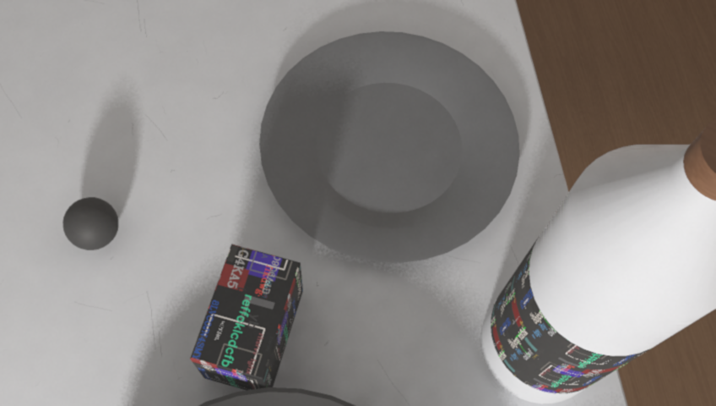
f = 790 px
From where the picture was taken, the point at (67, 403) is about 55.6 centimeters away.
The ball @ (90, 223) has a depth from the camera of 57.1 centimeters.
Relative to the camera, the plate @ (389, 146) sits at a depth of 64.3 centimeters.
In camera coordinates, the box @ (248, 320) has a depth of 51.8 centimeters.
